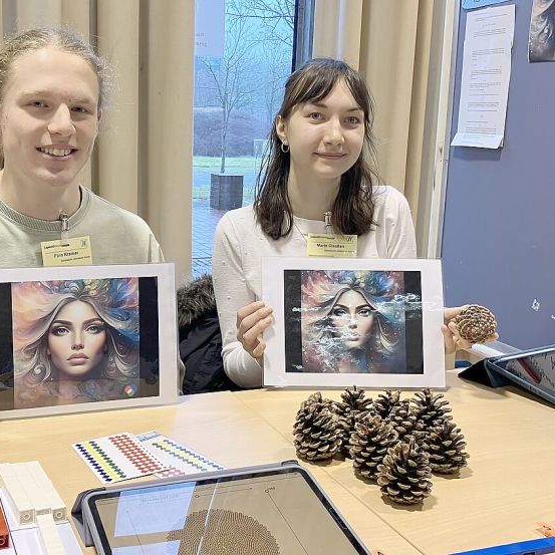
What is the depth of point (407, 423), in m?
1.13
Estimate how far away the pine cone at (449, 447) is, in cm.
113.2
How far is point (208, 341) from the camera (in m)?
2.01
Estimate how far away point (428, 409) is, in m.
1.17
